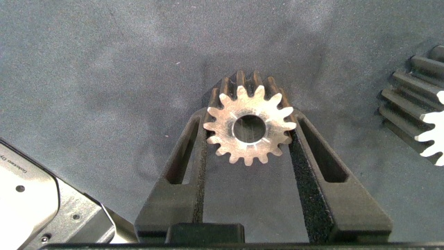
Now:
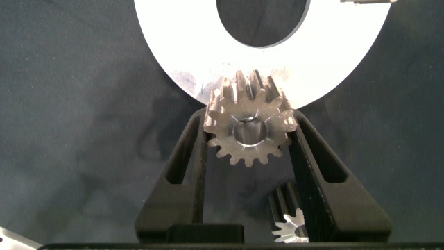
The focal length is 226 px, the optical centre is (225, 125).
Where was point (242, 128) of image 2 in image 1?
moved
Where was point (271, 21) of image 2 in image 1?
out of view
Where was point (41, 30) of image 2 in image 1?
out of view
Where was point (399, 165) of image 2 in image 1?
out of view
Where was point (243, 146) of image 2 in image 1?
moved
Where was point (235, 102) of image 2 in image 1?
moved
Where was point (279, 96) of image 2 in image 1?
moved
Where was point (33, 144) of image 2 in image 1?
out of view
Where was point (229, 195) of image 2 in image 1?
[330, 66]
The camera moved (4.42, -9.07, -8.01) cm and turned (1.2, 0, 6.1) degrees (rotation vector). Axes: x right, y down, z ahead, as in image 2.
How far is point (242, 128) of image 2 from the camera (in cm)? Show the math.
In image 1: it moved, so can't triangulate
Estimated depth ≈ 10.4 cm
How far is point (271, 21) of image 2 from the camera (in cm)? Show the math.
In image 1: out of view, so can't triangulate
Estimated depth ≈ 12.6 cm
